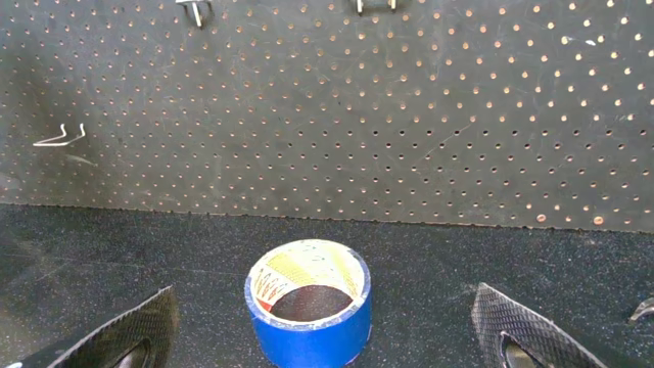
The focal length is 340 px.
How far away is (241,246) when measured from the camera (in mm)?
359

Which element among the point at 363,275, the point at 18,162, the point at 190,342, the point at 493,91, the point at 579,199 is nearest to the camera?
the point at 363,275

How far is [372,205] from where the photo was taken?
1.209 feet

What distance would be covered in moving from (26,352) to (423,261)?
1.127 feet

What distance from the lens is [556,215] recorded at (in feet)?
1.092

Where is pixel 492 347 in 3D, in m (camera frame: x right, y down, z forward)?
(0.044, 0.042, 0.088)

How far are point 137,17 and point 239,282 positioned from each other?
280 millimetres

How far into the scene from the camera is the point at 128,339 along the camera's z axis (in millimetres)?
74

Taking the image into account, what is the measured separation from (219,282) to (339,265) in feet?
0.402

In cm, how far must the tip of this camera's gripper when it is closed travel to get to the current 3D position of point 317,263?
18.5

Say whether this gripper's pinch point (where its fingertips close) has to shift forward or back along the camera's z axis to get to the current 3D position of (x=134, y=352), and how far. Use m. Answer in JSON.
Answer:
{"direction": "back", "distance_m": 0.022}

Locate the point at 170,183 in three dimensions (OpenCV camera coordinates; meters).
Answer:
(-0.190, -0.005, 0.408)

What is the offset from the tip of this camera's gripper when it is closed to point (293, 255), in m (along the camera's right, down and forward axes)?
(-0.026, 0.024, 0.172)

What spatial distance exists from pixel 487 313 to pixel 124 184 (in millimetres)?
449

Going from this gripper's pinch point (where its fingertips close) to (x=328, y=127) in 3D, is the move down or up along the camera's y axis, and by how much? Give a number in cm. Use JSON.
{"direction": "up", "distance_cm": 9.1}

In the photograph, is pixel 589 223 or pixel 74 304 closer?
pixel 74 304

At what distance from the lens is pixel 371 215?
1.226 ft

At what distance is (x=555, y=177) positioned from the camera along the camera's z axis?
31.7 cm

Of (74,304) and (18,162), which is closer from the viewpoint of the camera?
(74,304)

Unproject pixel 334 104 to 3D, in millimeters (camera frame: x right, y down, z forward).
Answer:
(9, -81, 329)

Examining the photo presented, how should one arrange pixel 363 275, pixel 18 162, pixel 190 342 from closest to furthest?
pixel 363 275, pixel 190 342, pixel 18 162

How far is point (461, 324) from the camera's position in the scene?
0.842ft

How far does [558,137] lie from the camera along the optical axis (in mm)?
302

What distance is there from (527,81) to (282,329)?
282 mm

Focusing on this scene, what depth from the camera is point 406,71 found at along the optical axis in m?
0.303

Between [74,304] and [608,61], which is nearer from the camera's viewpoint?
[608,61]

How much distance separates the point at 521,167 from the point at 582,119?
6.2 cm
